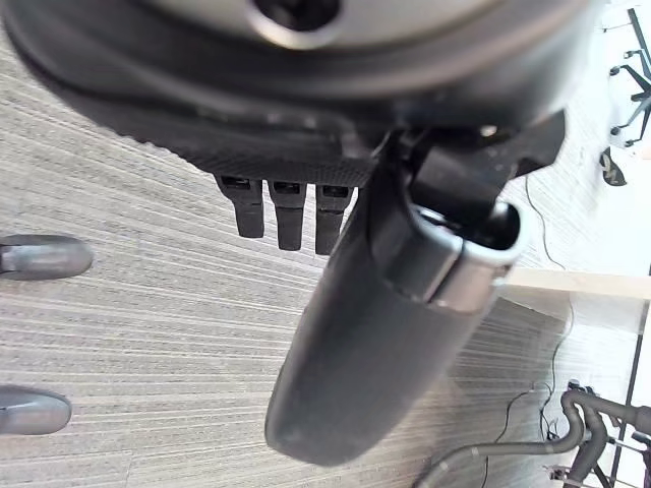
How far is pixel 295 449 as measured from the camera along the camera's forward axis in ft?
0.275

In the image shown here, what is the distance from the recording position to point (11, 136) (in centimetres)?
45.4

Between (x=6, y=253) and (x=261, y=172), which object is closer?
(x=261, y=172)

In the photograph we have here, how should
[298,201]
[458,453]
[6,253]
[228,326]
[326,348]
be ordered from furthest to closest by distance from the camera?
[458,453] → [228,326] → [6,253] → [298,201] → [326,348]

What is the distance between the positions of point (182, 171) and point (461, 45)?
636 mm

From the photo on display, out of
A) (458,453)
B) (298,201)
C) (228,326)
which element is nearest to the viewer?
(298,201)

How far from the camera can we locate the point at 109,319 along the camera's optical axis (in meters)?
0.533

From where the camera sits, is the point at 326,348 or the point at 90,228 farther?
the point at 90,228

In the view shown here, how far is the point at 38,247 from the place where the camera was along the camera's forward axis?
0.468m

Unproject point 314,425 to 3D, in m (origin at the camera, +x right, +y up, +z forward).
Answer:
(-0.006, -0.041, 0.075)

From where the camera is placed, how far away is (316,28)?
4.1 centimetres

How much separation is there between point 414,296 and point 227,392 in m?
0.700

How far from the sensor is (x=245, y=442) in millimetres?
674

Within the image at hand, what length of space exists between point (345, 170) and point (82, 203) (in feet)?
2.003

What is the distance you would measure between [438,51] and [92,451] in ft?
2.488

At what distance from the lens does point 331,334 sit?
2.56 inches

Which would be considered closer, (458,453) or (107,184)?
(107,184)

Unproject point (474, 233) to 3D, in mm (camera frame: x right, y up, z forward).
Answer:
(27, 4, 62)

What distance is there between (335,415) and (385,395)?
0.044 ft

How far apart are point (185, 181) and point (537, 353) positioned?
5.280 feet

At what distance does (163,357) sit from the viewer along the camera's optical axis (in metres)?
0.579

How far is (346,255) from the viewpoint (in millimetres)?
62

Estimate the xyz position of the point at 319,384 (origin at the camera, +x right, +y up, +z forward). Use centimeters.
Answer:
(-0.4, -2.9, 6.9)
